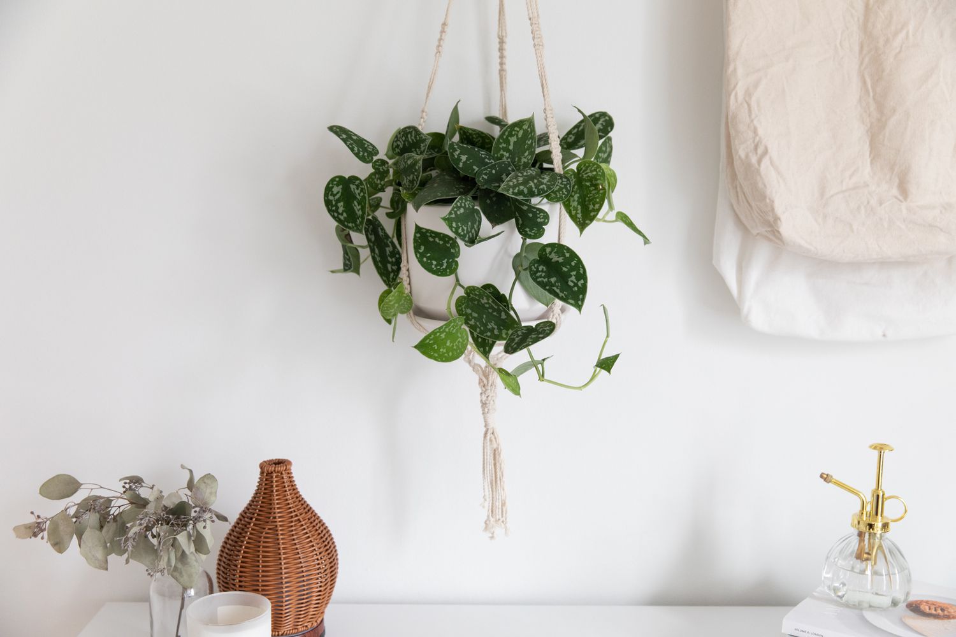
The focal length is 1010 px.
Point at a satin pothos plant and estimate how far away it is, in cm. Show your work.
Position in the image: (470, 199)
Opposite edges: (324, 196), (648, 242)
Size in the image = √((648 - 324)² + (242 - 196)²) = 327 px
True size ≈ 29.9 cm
Depth = focal length · true size / size in the image = 1010 · 29.9 / 327 = 92.4 cm
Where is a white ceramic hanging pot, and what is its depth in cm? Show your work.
Position in the image: (474, 263)
Opposite edges: (409, 271), (556, 240)
Size in the image = √((556 - 409)² + (271 - 240)²) = 150 px
True size ≈ 14.1 cm
Depth = focal length · true size / size in the image = 1010 · 14.1 / 150 = 94.9 cm
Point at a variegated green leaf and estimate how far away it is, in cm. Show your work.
Position in the image: (382, 251)
Opposite edges: (371, 217), (394, 285)
Size in the image = √((394 - 371)² + (285 - 217)²) = 72 px
True size ≈ 7.0 cm
Depth = focal length · true size / size in the image = 1010 · 7.0 / 72 = 98.2 cm
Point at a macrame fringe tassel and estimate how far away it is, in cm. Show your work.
Position in the image: (491, 459)
Opposite edges: (485, 365), (493, 537)
Size in the image = √((493 - 485)² + (537 - 365)²) = 172 px
True size ≈ 17.7 cm
Depth = focal length · true size / size in the image = 1010 · 17.7 / 172 = 103.9 cm
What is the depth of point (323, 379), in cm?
111.5
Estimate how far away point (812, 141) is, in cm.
99.2
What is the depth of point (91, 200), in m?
1.086
